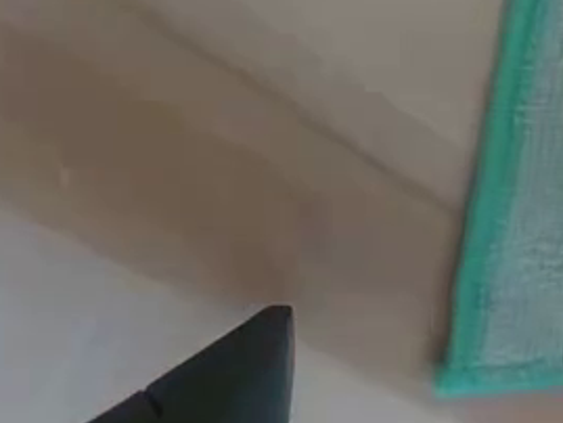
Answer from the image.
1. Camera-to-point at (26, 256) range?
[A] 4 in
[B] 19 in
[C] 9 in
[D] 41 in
[A] 4 in
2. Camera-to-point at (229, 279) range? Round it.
4 in
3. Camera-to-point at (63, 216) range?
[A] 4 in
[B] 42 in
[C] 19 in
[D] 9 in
[A] 4 in
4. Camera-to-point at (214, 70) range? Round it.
4 in
